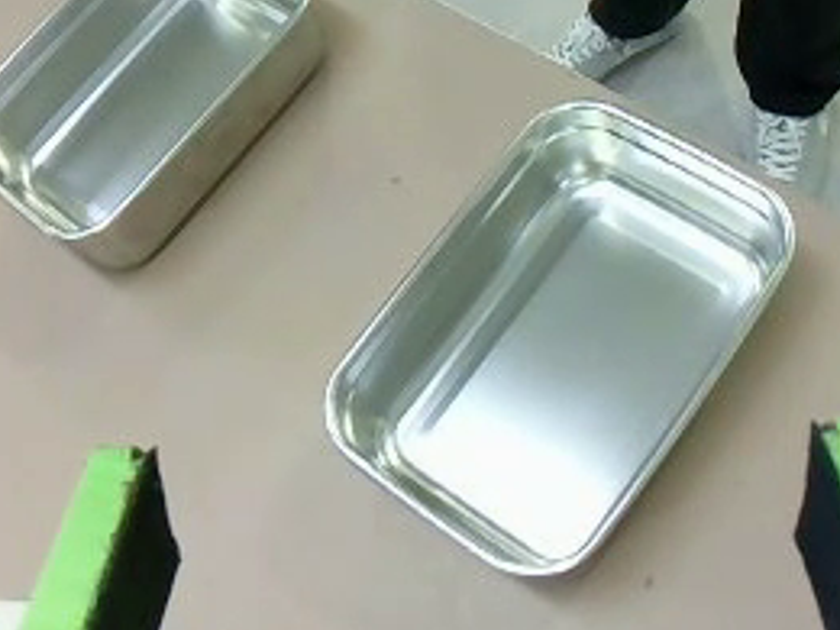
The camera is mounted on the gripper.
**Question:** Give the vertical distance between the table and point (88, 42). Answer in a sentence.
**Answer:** Its height is 1.1 inches.

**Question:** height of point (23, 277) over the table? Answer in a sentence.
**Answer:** It's 0.0 inches up.

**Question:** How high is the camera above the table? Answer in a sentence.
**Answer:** The camera is at 18.9 inches.

